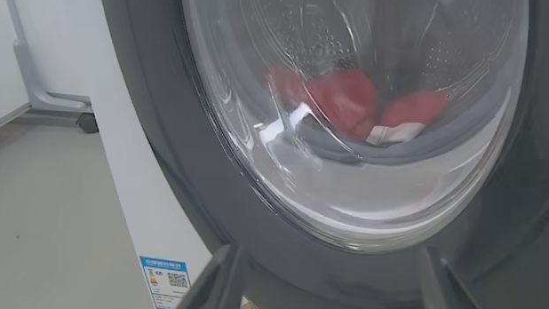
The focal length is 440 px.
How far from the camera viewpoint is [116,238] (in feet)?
2.866

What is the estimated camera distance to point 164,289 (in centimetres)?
63.3

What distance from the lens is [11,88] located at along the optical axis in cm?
122.8

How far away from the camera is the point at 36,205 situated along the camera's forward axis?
3.278 feet

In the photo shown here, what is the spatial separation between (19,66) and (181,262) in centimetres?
91.7

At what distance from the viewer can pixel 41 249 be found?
86.3cm

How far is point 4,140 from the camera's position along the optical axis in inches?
51.27

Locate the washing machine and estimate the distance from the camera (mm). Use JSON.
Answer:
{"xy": [127, 167], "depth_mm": 535}

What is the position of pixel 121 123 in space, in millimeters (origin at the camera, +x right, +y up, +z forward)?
(-161, 31, 504)

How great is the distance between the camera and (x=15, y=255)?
85.5cm

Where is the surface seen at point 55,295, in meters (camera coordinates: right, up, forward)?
(-0.360, -0.235, 0.750)

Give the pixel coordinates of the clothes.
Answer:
[348, 98]

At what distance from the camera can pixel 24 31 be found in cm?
123.9
